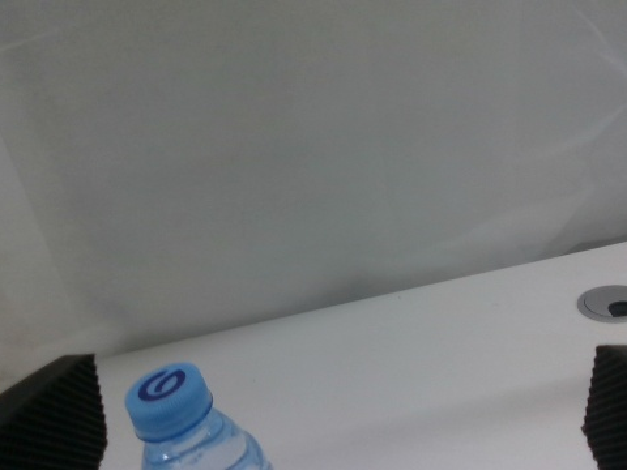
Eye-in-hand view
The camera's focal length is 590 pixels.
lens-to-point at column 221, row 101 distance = 52 centimeters
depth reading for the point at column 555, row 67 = 54 centimeters
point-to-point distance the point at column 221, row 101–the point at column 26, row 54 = 16 centimeters
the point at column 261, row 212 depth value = 57 centimeters
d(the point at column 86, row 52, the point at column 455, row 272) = 40 centimeters
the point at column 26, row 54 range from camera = 50 centimeters
